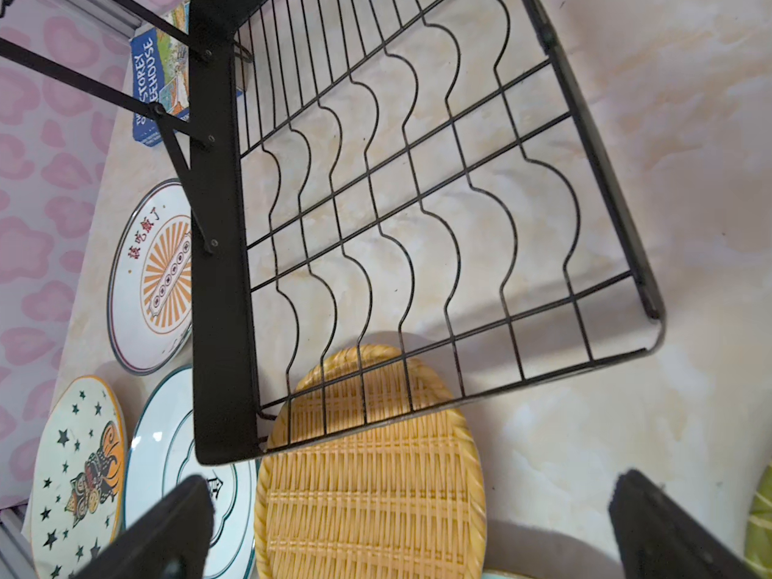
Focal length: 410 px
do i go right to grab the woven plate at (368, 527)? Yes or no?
no
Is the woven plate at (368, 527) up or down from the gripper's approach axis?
down
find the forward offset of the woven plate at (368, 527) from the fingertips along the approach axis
10.1 cm
